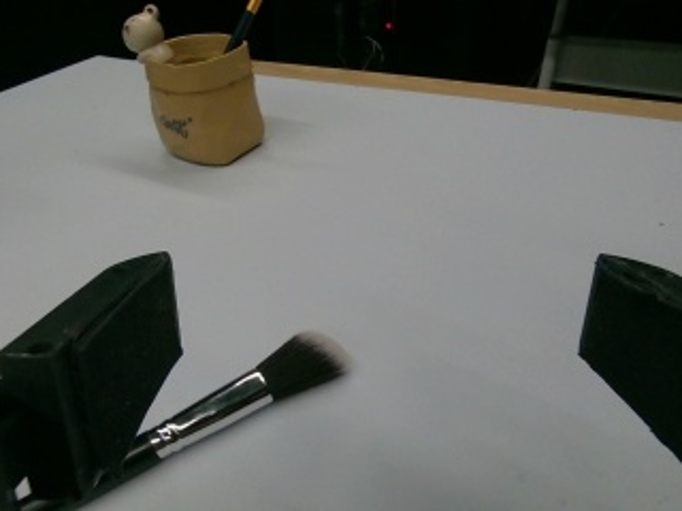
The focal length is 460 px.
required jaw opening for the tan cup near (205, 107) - 7.7 cm
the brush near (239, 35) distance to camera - 32.6 cm
